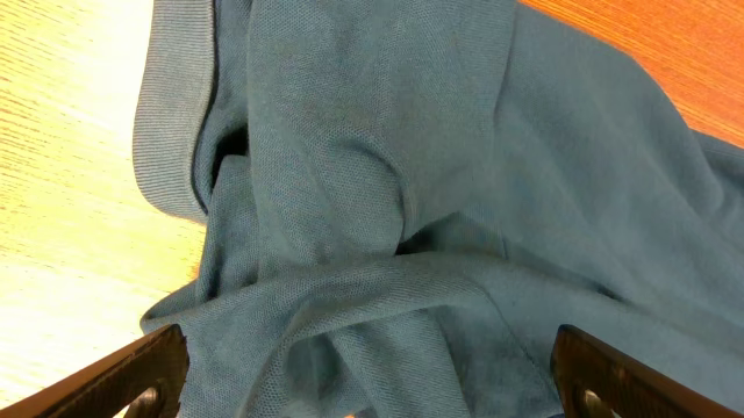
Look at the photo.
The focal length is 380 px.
Move the end effector until it points at the fabric at pixel x=460, y=185 — how far in each direction, sideways and vertical?
A: left 4 cm; up 0 cm
B: right 4 cm; up 0 cm
B
What's the remaining forward stroke to the fabric at pixel x=460, y=185?
A: 7 cm
B: 22 cm
C: 15 cm
D: 10 cm
D
